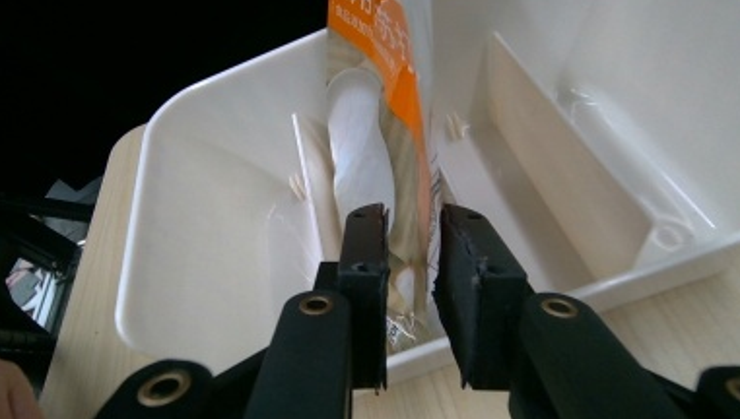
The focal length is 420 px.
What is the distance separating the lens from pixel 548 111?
0.186 m

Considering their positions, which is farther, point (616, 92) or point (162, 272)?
point (616, 92)

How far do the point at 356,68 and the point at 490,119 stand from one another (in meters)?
0.108

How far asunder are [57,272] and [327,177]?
1.394m

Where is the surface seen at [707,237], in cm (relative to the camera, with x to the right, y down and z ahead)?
(14.8, 1.2, 18.3)

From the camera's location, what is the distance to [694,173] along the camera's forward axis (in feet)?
0.622

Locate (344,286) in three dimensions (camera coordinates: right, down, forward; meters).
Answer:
(-0.004, 0.014, 0.075)

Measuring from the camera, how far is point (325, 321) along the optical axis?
2.60 inches

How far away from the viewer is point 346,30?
0.170 metres

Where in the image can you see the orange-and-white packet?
(377, 121)

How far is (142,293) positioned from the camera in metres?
0.151

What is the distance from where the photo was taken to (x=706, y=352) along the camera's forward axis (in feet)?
0.530

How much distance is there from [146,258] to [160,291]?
0.045 feet

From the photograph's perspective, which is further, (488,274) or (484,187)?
(484,187)

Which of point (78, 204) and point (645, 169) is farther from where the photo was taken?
point (78, 204)

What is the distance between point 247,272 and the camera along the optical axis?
228 millimetres

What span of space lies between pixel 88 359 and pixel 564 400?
0.919 ft

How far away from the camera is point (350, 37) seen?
17.0cm
